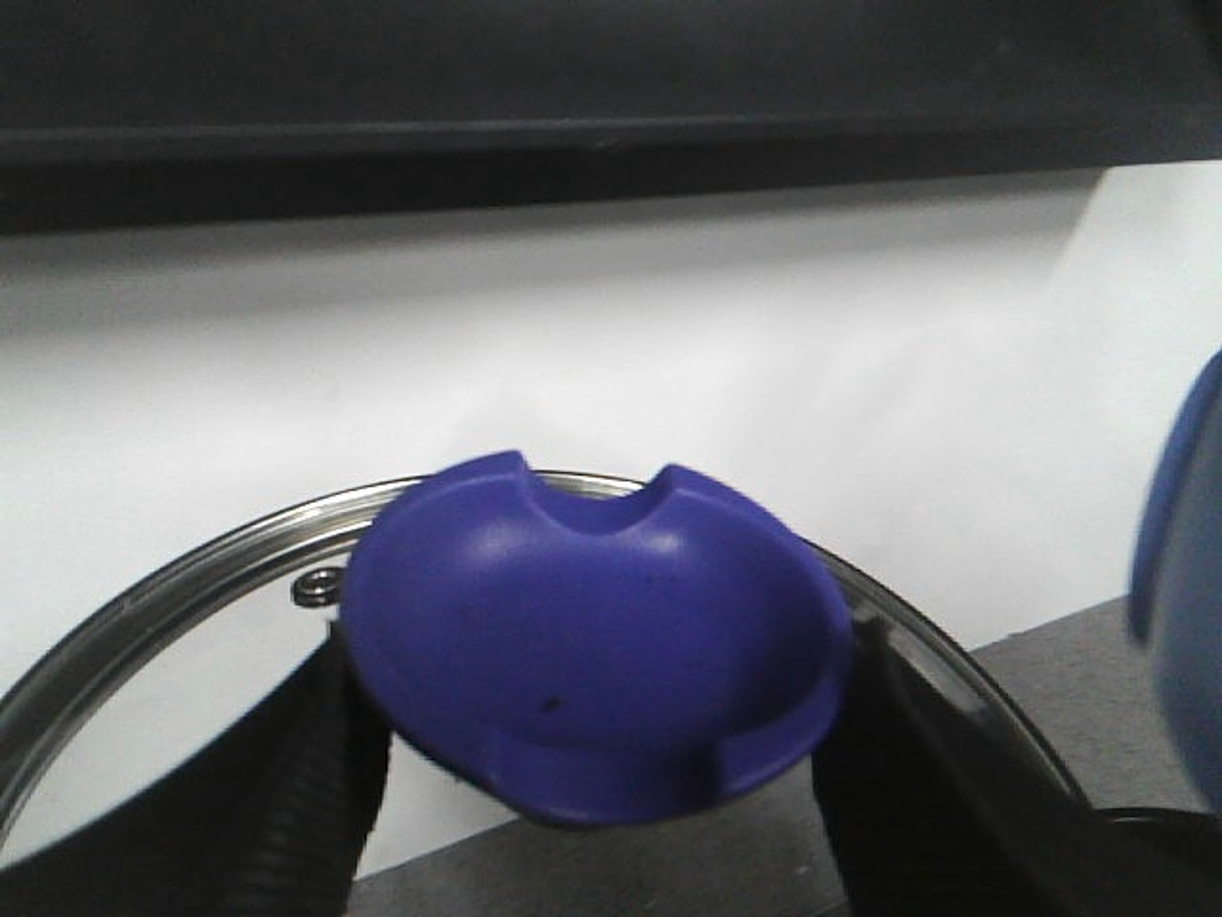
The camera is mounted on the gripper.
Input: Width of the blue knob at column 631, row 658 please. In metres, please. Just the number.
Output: 0.055
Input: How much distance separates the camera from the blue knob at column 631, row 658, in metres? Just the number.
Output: 0.118
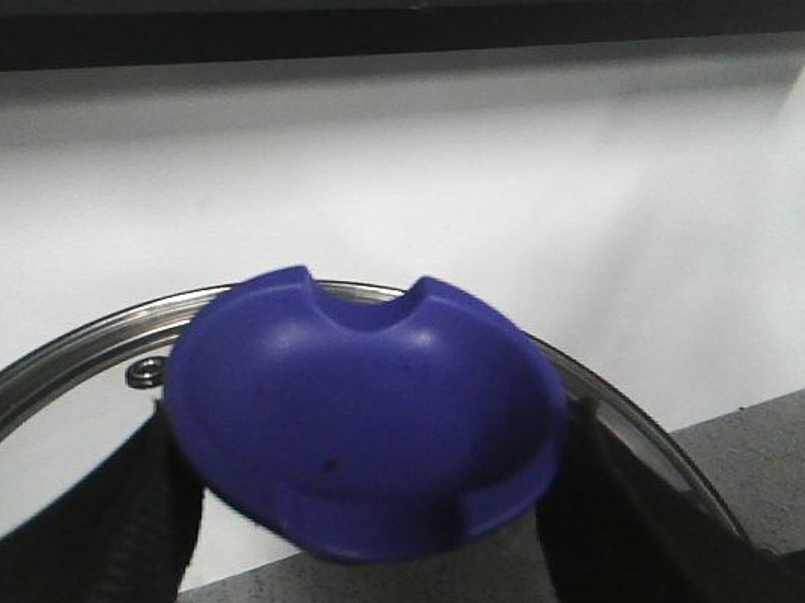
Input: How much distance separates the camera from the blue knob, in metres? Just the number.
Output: 0.116
